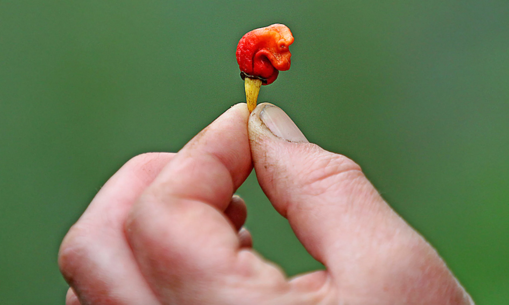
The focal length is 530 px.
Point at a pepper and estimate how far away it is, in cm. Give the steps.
Position in the image: (262, 58)
Endpoints: (249, 111), (278, 23)
Apparent span = √((278 - 249)² + (111 - 23)²) = 93 px
Physical span ≈ 2.5 cm
Distance = focal length · physical span / apparent span = 530 · 2.5 / 93 = 14.2 cm
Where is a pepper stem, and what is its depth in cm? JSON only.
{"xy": [252, 91], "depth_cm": 14.5}
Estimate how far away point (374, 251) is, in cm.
11.1
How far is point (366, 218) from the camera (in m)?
0.115
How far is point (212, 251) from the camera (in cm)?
10.4
